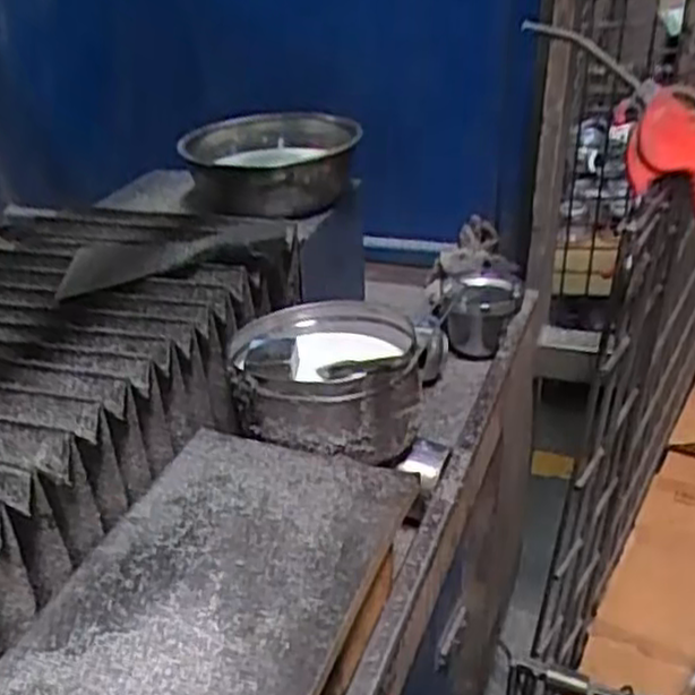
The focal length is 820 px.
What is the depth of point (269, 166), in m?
0.837
